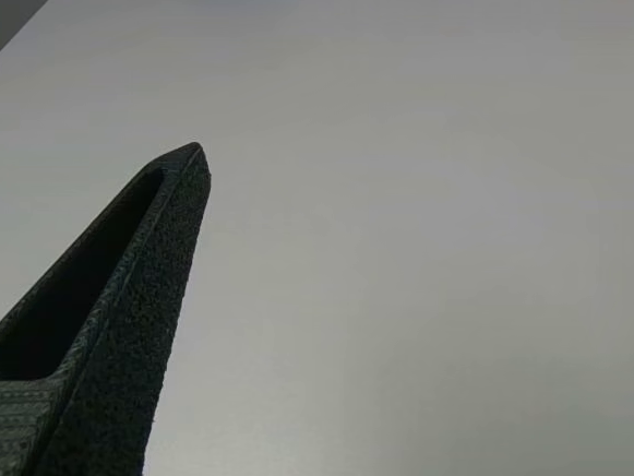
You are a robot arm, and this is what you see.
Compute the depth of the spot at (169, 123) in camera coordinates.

37.7 cm

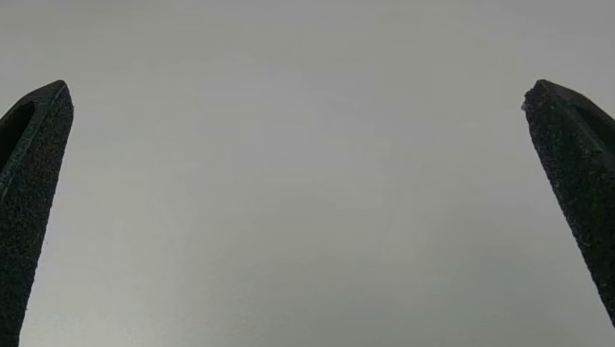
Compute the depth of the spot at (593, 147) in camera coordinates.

10.2 cm

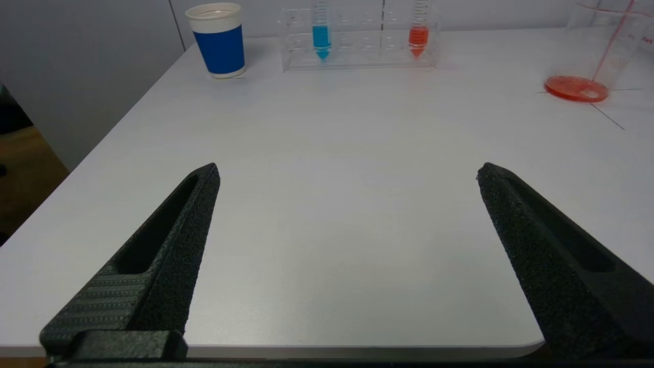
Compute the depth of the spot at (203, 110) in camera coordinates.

44.0 cm

